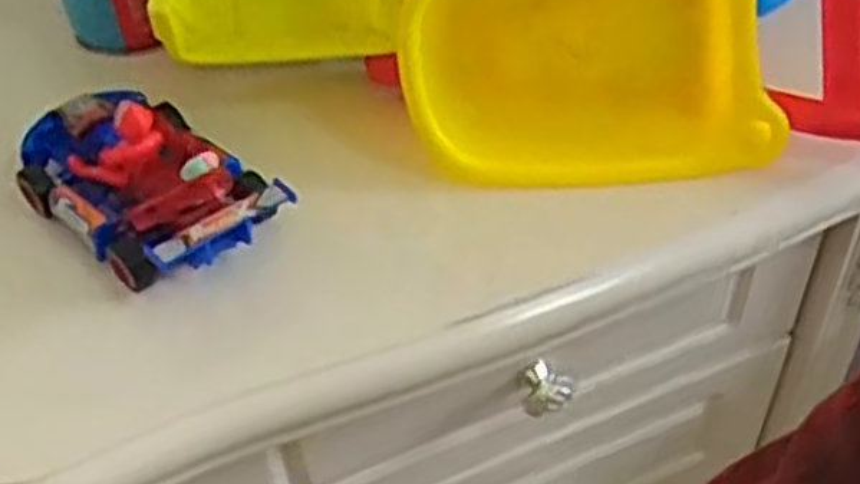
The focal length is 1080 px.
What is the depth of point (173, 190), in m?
0.47
